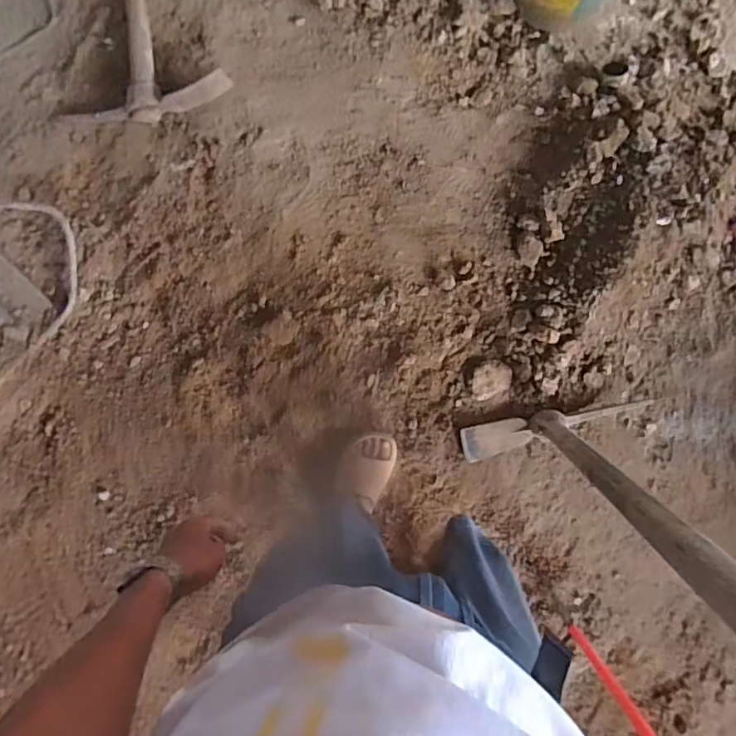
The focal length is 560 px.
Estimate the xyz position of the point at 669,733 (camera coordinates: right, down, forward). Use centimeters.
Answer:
(71.8, 86.1, 134.9)

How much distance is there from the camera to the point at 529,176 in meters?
1.355

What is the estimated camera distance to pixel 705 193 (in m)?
1.278

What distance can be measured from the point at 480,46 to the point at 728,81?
664 millimetres

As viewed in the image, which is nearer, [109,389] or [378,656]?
[378,656]

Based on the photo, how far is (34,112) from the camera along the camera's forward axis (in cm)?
148.4

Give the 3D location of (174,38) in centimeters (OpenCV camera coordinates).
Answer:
(-51.0, -87.5, 145.5)

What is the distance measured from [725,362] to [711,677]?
29.33 inches

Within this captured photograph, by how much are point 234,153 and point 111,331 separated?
55.0 cm

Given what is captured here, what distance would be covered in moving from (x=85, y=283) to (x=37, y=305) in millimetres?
126

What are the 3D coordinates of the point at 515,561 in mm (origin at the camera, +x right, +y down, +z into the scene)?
(359, 463, 1366)

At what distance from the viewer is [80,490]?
1440 mm

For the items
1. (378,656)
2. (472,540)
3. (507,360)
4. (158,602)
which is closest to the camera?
(378,656)

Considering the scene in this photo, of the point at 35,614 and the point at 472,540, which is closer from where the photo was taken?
the point at 472,540

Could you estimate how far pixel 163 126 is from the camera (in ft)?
4.713

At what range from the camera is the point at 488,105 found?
1399mm

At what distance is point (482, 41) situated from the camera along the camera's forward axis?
4.584ft

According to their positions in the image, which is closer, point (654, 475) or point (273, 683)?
point (273, 683)

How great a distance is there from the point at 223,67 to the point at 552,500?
1.385m

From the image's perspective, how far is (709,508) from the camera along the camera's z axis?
4.515ft

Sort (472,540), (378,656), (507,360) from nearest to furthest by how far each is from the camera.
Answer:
(378,656), (472,540), (507,360)

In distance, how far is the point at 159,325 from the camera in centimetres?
143.9

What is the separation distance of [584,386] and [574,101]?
0.717m
